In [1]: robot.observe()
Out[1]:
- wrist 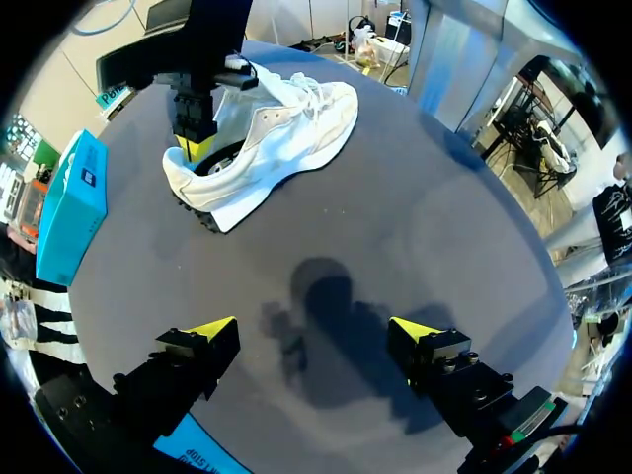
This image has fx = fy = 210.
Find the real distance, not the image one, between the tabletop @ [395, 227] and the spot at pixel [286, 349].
0.19 m
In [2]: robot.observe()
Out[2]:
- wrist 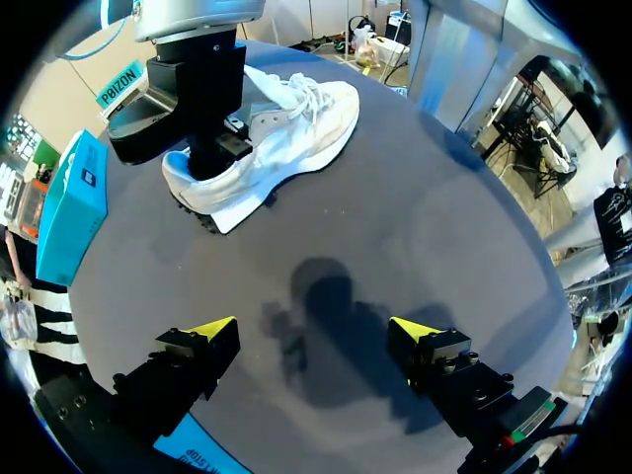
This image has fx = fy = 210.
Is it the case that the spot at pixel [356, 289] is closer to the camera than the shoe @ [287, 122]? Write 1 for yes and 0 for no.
0
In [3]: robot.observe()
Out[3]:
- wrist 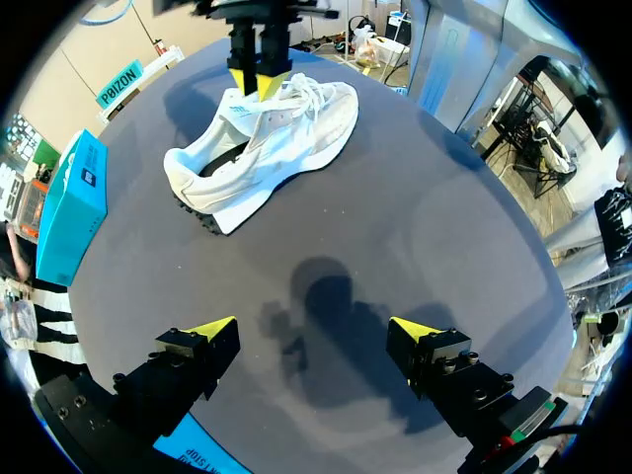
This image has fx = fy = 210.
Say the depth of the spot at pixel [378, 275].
0.23 m
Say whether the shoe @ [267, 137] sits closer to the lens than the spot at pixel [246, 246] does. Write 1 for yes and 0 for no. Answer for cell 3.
1
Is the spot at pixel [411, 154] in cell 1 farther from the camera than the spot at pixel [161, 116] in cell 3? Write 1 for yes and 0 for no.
0
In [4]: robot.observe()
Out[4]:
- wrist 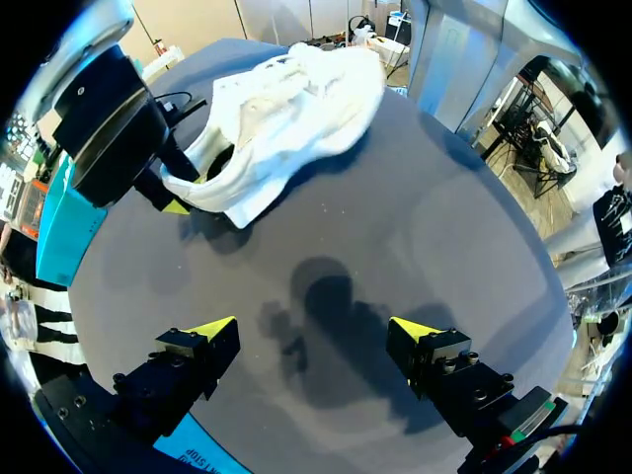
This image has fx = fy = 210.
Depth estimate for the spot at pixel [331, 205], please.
0.26 m
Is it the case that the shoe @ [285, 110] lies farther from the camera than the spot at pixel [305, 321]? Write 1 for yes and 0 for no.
0
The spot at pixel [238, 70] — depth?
0.39 m
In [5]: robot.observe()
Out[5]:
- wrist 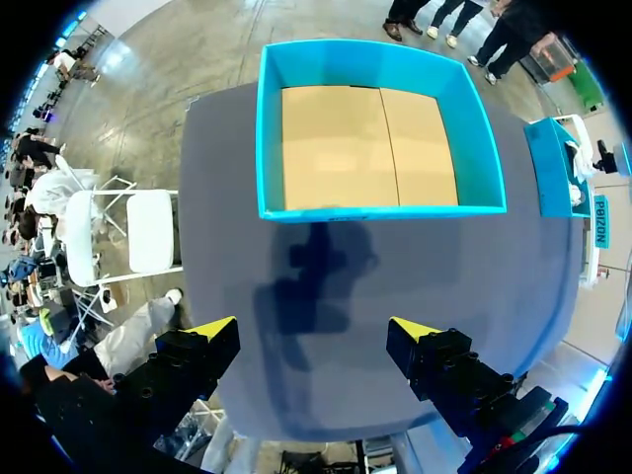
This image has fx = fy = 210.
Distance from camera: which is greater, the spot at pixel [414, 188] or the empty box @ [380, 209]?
the spot at pixel [414, 188]
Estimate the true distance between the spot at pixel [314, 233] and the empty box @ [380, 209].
0.17 m
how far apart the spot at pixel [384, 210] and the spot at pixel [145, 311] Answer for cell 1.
0.38 m
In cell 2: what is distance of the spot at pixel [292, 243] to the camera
0.25 m
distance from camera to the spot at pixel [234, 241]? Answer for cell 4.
0.25 m
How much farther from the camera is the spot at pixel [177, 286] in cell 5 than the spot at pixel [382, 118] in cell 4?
0.91 m
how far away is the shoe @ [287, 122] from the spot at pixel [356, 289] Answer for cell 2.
0.20 m
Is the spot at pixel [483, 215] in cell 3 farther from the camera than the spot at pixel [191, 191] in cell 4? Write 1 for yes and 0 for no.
1
